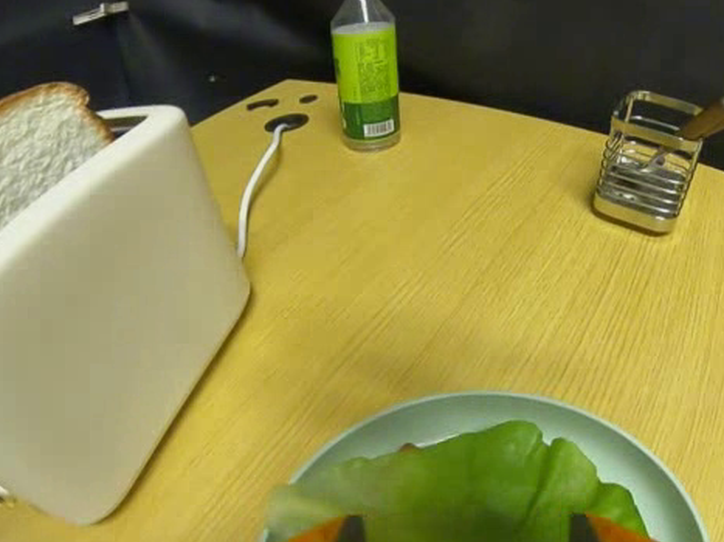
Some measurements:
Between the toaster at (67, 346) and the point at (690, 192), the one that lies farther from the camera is the point at (690, 192).
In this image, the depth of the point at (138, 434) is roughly 241 millimetres.
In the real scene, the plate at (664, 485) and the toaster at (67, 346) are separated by 280 millimetres, point to point.
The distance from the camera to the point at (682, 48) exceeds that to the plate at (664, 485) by 244 millimetres.
